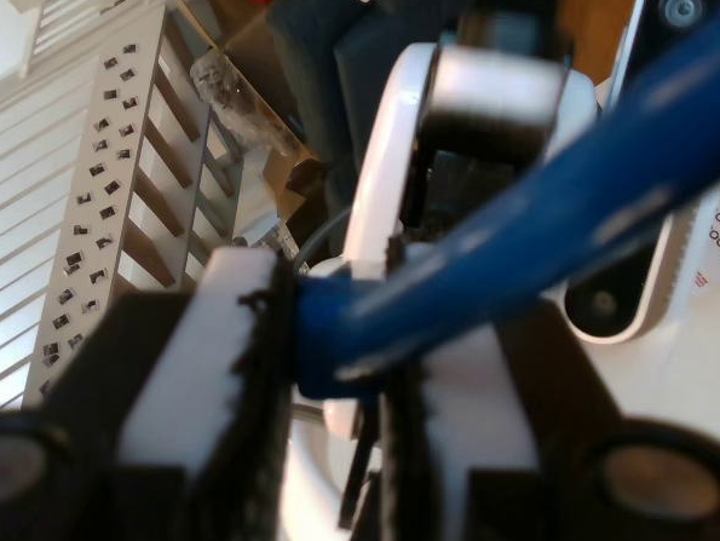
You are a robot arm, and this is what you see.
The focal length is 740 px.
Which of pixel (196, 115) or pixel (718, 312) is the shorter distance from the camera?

Pixel (718, 312).

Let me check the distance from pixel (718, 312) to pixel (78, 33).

10.8 feet.

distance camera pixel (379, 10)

7.0 feet.

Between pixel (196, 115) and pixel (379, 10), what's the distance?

6.9 feet.

